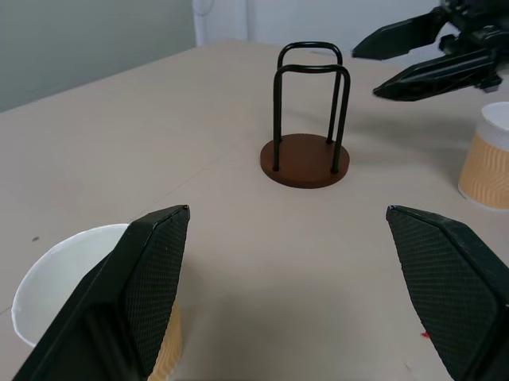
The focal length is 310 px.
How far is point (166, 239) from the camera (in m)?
0.08
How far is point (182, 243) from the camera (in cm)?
9.6
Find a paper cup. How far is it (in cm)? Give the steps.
Position in the image: (483, 184)
Opposite edges: (483, 107), (483, 206)
Span in pixels = 206 − 107 = 99 px
Physical span ≈ 9.5 cm
Distance from the camera = focal length × physical span ÷ span in pixels = 310 × 9.5 ÷ 99 = 29.7 cm
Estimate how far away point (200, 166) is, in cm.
37.5
